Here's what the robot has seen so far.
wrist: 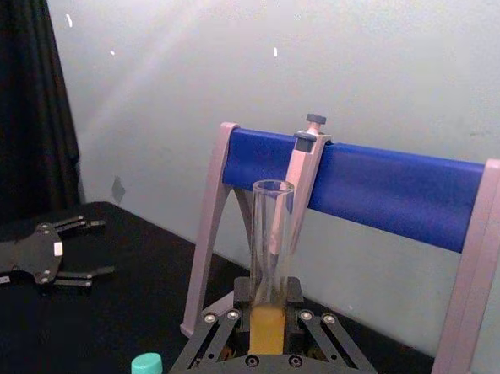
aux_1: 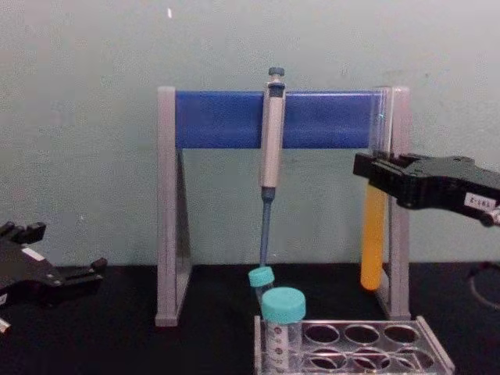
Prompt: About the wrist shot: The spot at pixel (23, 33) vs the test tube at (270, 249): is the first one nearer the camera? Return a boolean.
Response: false

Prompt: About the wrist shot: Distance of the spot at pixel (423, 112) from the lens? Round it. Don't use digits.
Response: fourteen inches

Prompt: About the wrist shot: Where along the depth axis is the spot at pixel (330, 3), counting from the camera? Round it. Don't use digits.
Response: fifteen inches

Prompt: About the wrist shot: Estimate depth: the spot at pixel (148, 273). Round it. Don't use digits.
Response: twenty-three inches

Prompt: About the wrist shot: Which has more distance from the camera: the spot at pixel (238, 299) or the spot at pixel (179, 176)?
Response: the spot at pixel (179, 176)

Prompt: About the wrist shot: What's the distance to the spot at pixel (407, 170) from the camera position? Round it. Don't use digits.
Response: eleven inches

